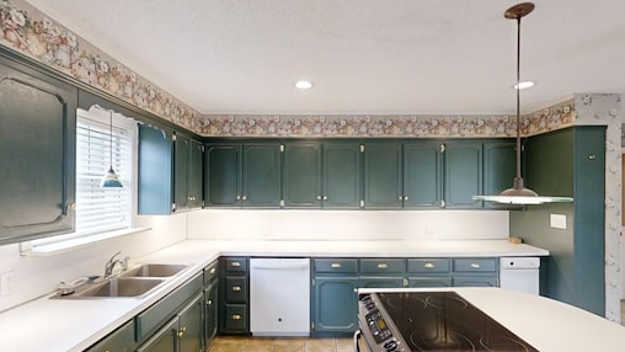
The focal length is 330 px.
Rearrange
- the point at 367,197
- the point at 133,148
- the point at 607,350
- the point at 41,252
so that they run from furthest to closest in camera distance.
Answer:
the point at 367,197, the point at 133,148, the point at 41,252, the point at 607,350

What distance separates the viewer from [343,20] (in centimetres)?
172

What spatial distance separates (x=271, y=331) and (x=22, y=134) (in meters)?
2.69

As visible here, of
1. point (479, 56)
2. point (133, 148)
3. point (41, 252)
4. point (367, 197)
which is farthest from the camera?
point (367, 197)

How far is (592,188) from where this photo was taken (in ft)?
9.57

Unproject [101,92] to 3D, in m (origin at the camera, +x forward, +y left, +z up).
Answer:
(2.03, 1.28, 0.50)

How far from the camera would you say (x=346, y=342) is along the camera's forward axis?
322cm

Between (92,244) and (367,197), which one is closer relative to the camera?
(92,244)

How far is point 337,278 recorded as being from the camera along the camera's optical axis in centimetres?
328

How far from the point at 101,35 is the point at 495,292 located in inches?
113

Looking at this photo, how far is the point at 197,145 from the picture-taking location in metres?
3.59

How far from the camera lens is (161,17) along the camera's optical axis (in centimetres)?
172

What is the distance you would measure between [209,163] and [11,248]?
2.17 m

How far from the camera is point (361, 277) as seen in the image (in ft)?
10.8

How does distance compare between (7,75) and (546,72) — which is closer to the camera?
(7,75)

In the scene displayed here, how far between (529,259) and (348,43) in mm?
2840

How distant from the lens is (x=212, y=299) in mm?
3101

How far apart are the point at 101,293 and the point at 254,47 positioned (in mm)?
1897

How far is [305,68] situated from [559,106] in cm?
260

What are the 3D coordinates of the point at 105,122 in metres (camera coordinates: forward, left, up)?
(2.58, 1.61, 0.41)

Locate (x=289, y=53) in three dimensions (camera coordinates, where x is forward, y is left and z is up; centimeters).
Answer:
(214, 15, 79)

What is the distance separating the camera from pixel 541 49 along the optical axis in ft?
6.76

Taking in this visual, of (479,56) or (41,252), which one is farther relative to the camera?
(479,56)
